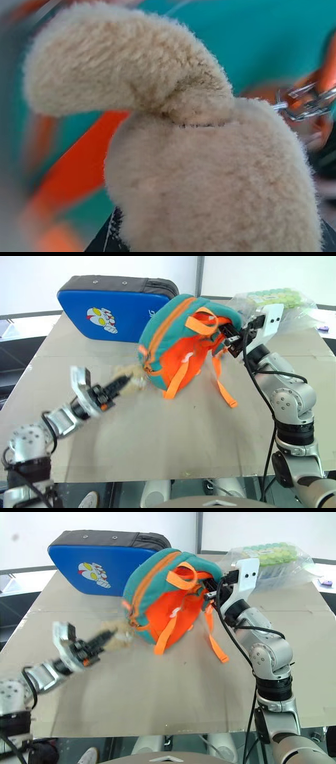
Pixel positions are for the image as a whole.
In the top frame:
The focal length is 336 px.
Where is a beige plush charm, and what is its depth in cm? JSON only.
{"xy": [214, 222], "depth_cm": 5.9}
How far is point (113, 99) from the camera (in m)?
0.065
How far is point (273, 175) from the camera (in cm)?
6.1
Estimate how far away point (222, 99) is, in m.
0.067
